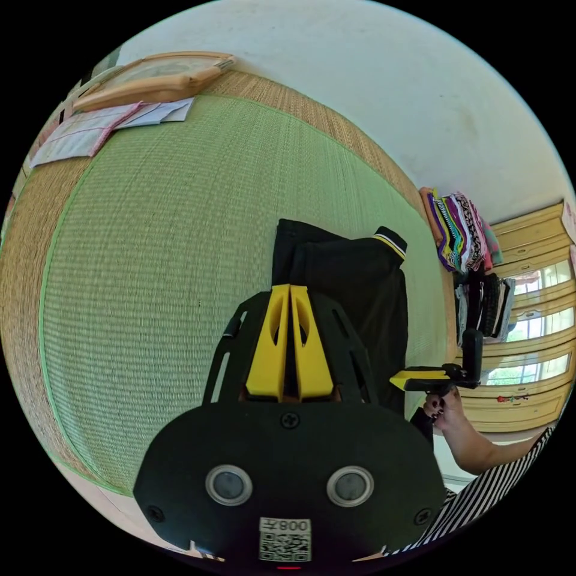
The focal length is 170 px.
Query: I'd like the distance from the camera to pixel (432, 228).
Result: about 0.649 m
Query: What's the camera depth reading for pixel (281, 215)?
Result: about 0.213 m
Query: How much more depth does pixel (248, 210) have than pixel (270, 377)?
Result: about 0.124 m
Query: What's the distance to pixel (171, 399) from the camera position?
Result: about 0.129 m
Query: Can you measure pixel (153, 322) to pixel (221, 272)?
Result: about 0.088 m
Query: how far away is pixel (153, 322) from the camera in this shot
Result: about 0.131 m
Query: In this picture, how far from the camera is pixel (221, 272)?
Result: about 0.171 m
